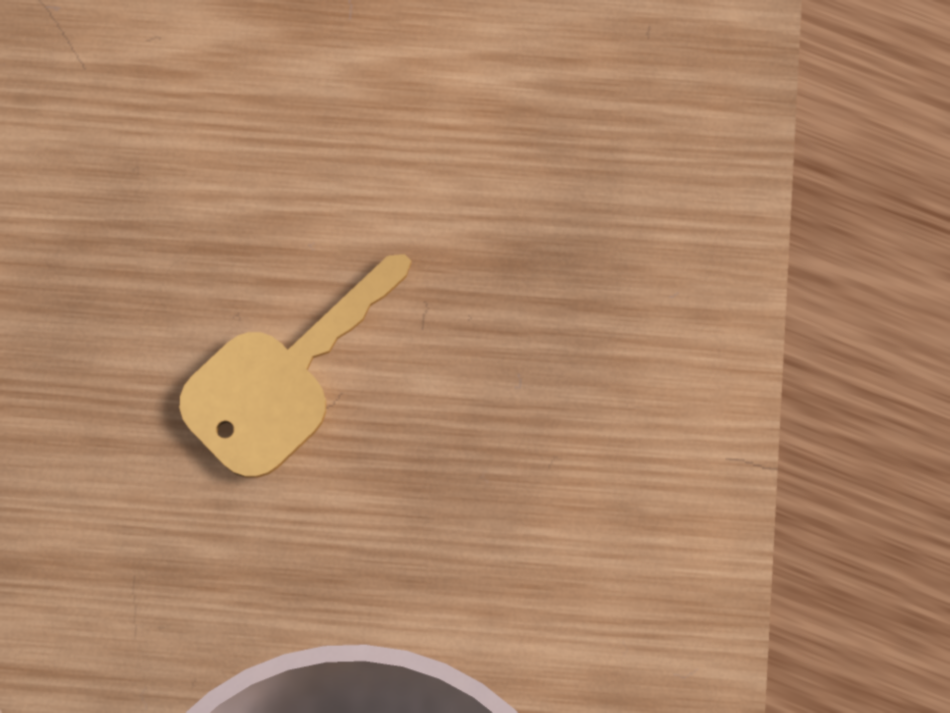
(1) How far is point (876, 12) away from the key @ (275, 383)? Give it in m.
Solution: About 0.162 metres apart.
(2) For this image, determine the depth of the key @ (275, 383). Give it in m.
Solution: It's 0.524 metres away.
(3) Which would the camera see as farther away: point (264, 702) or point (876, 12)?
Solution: I'd go with point (876, 12).
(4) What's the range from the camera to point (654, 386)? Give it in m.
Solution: 0.529 metres from the camera.
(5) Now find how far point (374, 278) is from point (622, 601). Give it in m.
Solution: approx 0.090 metres
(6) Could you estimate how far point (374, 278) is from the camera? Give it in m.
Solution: About 0.529 metres from the camera.
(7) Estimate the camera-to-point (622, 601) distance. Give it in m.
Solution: I'd estimate 0.520 metres.
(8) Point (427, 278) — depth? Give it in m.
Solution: Close to 0.532 metres.
